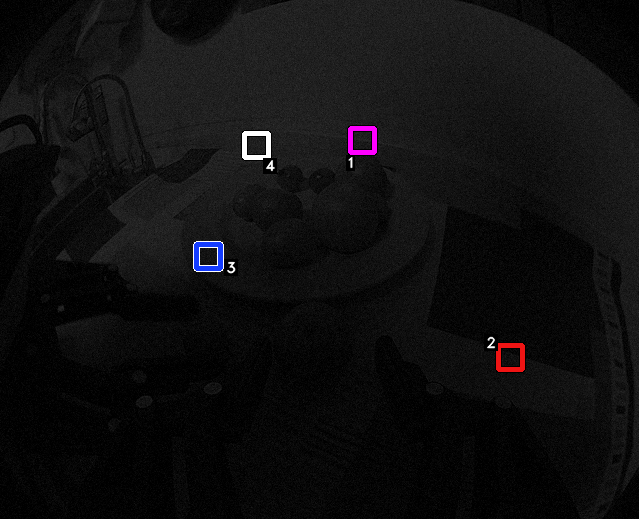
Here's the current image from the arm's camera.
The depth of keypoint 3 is 172 mm.
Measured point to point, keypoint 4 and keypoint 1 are 168 mm apart.
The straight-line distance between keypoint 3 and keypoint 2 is 227 mm.
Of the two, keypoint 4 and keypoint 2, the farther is keypoint 4.
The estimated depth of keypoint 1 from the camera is 265 mm.
